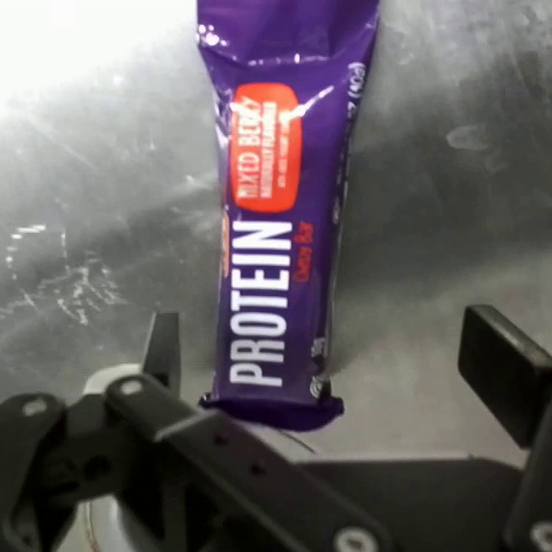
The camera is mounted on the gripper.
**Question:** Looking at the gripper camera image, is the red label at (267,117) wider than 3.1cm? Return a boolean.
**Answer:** False

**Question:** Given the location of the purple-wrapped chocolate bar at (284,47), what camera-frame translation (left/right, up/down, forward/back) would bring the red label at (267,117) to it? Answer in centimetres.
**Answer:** right by 0.4, up by 1.8, back by 0.4

